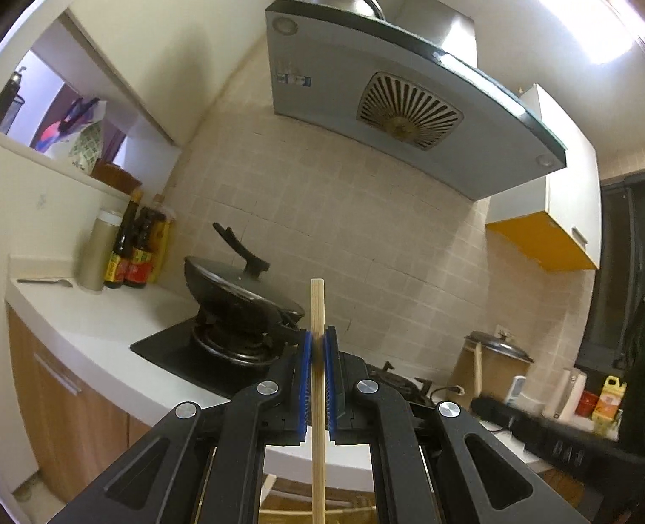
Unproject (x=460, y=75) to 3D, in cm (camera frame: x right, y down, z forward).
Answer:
(32.3, -43.6, 43.2)

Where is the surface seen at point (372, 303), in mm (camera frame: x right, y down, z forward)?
(175, 145, 895)

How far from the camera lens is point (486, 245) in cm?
95.6

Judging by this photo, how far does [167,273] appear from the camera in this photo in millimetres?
818

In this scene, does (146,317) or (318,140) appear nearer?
(146,317)

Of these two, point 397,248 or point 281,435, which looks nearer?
point 281,435

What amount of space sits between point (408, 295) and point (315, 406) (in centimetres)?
86.6

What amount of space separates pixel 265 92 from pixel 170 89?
1.374 ft

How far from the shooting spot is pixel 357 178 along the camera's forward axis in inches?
35.76

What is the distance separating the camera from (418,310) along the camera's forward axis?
913mm

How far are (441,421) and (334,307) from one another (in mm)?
828

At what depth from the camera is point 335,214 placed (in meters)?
0.895

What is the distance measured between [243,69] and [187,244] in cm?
79.1

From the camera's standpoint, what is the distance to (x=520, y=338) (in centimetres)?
96.8

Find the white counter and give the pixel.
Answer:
(85,318)

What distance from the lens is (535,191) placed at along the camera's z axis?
0.678 meters

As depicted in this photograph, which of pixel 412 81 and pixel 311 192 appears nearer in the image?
pixel 412 81

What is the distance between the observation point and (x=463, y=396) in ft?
2.077
